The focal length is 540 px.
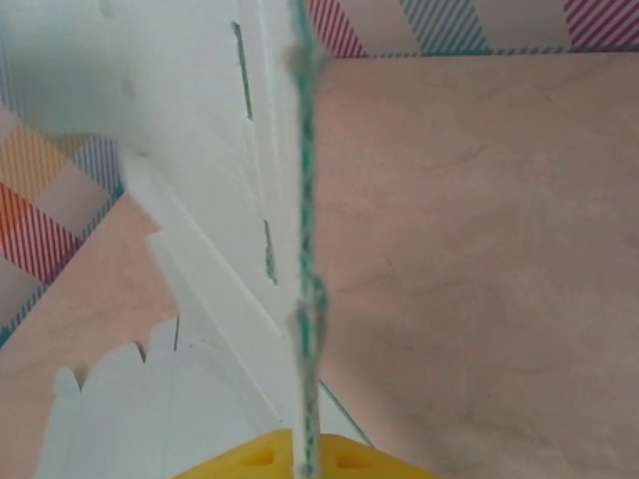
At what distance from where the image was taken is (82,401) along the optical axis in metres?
0.579

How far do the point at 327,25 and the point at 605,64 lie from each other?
0.350 meters

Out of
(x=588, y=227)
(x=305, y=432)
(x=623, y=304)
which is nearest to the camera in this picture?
(x=305, y=432)

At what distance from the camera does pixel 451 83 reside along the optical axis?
57.4 cm

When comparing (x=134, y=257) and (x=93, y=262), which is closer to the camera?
(x=134, y=257)

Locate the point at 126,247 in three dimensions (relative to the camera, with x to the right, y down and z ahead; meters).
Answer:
(-0.262, 0.011, 0.724)

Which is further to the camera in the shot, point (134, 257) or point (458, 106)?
point (134, 257)

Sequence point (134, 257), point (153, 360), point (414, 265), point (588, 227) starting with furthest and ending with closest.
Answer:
point (134, 257) → point (153, 360) → point (414, 265) → point (588, 227)

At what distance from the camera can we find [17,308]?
812mm

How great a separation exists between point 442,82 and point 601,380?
35.7 centimetres

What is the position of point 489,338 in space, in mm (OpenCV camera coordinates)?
(121, 71, 388)

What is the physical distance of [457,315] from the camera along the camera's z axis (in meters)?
0.411

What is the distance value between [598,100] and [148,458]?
50.2 cm

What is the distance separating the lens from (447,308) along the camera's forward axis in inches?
16.51

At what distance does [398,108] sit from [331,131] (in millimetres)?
82

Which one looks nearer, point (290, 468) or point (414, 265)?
point (290, 468)

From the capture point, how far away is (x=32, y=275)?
0.818 metres

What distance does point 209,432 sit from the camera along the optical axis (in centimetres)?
46.3

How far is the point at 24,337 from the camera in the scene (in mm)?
730

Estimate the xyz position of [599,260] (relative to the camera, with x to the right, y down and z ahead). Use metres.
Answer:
(0.194, 0.015, 0.381)

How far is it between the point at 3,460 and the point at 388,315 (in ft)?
1.578

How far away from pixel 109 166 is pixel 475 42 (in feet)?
1.916

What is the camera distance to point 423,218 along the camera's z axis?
1.595ft
